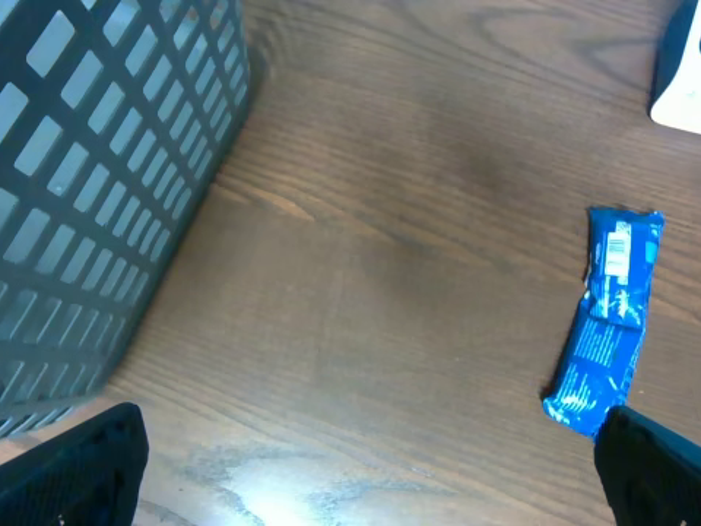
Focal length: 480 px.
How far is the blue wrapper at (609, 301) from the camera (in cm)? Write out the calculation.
Physical size: about 19.0 cm
Opposite edges: (578, 432), (632, 212)
Size in pixels = sqrt((632 - 578)^2 + (432 - 212)^2) = 227 px
Distance from the camera = focal length * physical size / size in pixels = 480 * 19.0 / 227 = 40.2 cm
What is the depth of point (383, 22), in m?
0.477
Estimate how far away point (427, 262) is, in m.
0.412
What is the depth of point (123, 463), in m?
0.092
